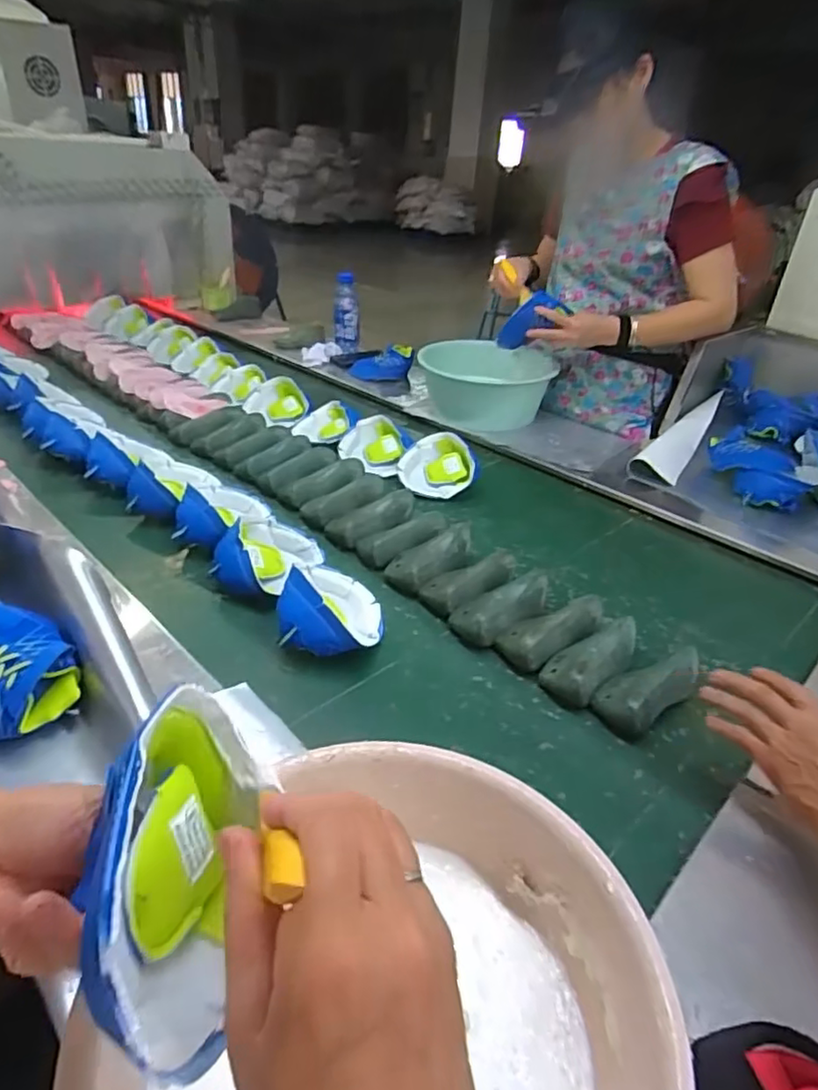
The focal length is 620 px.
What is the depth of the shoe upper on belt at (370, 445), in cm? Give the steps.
Endpoints: (340, 440), (396, 472)
Real size ≈ 12.5 cm
Size in the image = √((396 − 340)² + (472 − 440)²) = 64 px
Distance from the camera = focal length × real size ÷ size in the image = 620 × 12.5 ÷ 64 = 121.1 cm
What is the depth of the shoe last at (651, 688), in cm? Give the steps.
Endpoints: (604, 724), (695, 649)
Real size ≈ 13.8 cm
Size in the image = √((695 − 604)² + (724 − 649)²) = 118 px
Distance from the camera = focal length × real size ÷ size in the image = 620 × 13.8 ÷ 118 = 72.5 cm
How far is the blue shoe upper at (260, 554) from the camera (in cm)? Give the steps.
Endpoints: (211, 559), (323, 559)
Real size ≈ 15.7 cm
Size in the image = 323 − 211 = 112 px
Distance from the camera = focal length × real size ÷ size in the image = 620 × 15.7 ÷ 112 = 86.9 cm
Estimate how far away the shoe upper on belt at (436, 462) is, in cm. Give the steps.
Endpoints: (397, 466), (477, 466)
Real size ≈ 14.8 cm
Size in the image = 477 − 397 = 80 px
Distance from the camera = focal length × real size ÷ size in the image = 620 × 14.8 ÷ 80 = 114.7 cm
